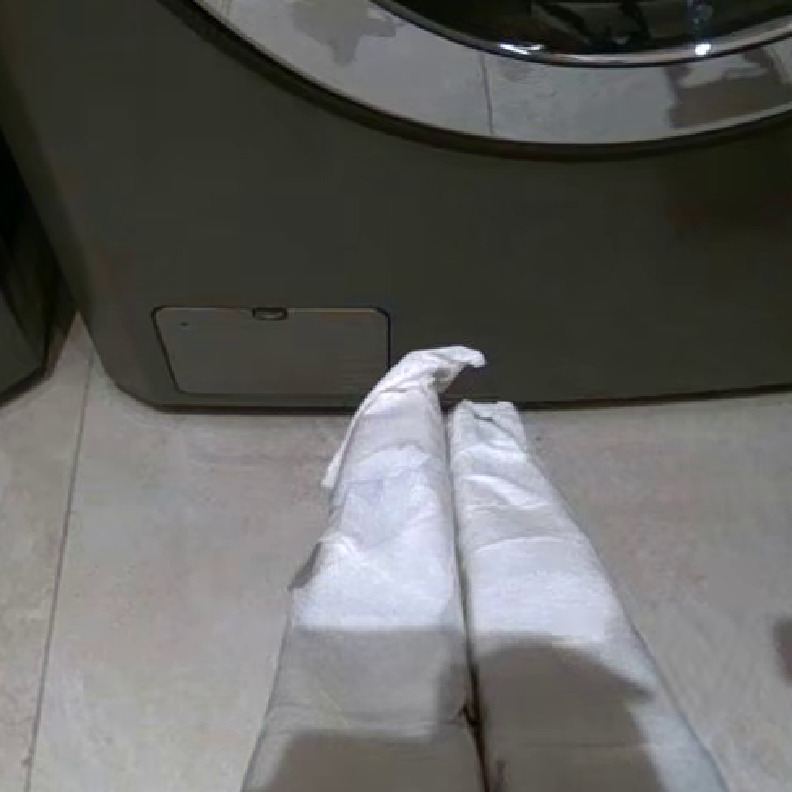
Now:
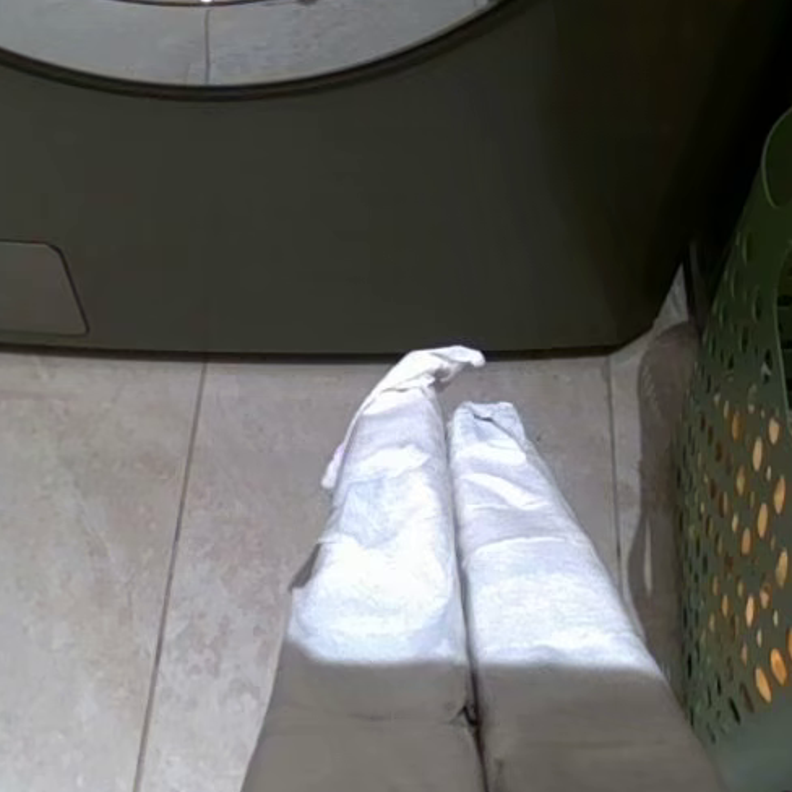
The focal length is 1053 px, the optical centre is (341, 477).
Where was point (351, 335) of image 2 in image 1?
[660, 375]
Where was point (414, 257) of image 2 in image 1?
[757, 296]
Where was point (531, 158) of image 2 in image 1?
out of view
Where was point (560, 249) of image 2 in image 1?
out of view
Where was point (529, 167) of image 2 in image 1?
out of view
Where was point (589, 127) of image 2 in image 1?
out of view
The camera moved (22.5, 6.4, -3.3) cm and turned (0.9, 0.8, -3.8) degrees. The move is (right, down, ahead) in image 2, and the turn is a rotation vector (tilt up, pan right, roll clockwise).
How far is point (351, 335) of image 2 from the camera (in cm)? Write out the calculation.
Same point in image 1: (660, 375)
Lens distortion: small
With the camera's turn undone = (660, 375) rotated by (-0.9, -0.8, 3.8) degrees = (649, 413)
Parallax in x = 649 - 351 = 298 px
Pixels from centre = 649 - 341 = 308 px
Depth = (focal length * move right - pixels from centre * move ahead) / parallax = (1053 * 22.5 - 308 * (-3.3)) / 298 = (23692.5 - (-1016.4)) / 298 = 24708.9 / 298 = 82.9 cm
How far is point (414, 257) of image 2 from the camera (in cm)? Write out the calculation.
Same point in image 1: (757, 296)
Lens distortion: small
With the camera's turn undone = (757, 296) rotated by (-0.9, -0.8, 3.8) degrees = (750, 341)
Parallax in x = 750 - 414 = 336 px
Pixels from centre = 750 - 341 = 409 px
Depth = (focal length * move right - pixels from centre * move ahead) / parallax = (1053 * 22.5 - 409 * (-3.3)) / 336 = (23692.5 - (-1349.7)) / 336 = 25042.2 / 336 = 74.5 cm
